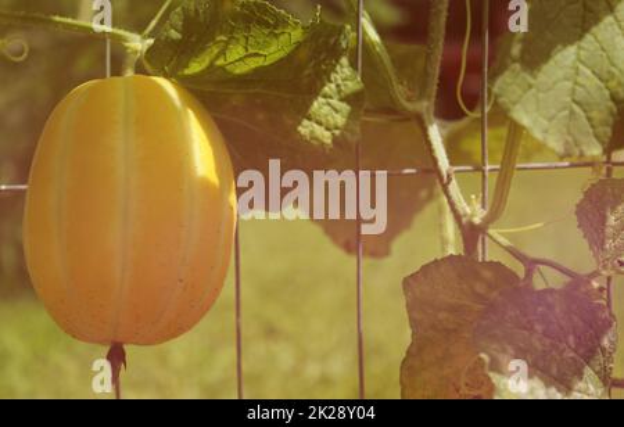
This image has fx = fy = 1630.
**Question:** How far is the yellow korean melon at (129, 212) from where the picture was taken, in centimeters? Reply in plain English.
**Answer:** Relative to the camera, the yellow korean melon at (129, 212) sits at a depth of 69.2 cm.

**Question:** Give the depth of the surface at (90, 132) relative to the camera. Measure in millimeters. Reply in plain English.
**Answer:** The surface at (90, 132) sits 701 mm from the camera.

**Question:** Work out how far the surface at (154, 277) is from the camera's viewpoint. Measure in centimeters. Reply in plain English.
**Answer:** The surface at (154, 277) sits 70.0 cm from the camera.

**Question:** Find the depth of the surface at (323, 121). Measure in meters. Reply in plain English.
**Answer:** In this image, the depth of the surface at (323, 121) is roughly 0.759 m.

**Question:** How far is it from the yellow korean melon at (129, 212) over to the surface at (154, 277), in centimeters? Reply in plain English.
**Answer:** As the crow flies, the yellow korean melon at (129, 212) to the surface at (154, 277) is 3.1 cm.

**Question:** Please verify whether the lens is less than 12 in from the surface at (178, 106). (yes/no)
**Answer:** No.

